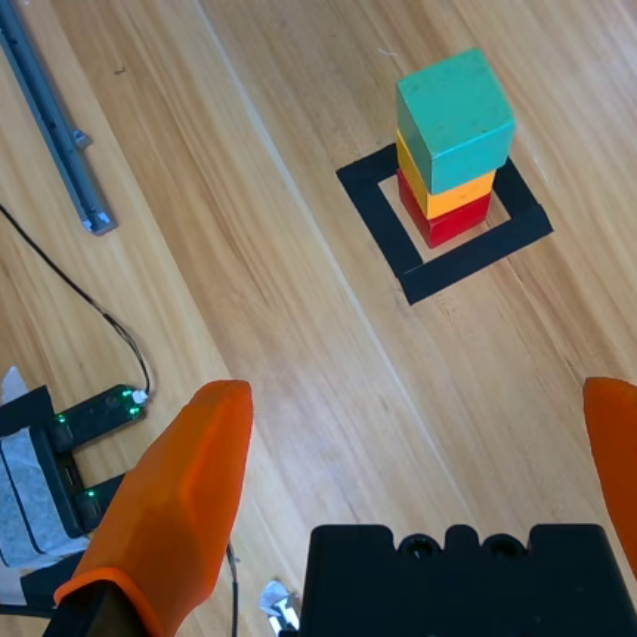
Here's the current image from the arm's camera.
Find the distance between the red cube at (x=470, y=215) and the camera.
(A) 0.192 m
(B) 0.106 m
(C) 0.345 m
C
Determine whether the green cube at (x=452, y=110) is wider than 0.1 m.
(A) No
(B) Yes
A
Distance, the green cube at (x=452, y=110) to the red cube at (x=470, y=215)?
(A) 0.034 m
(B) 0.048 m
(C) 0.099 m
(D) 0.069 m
C
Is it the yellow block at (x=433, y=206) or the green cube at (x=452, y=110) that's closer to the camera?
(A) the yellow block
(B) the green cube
B
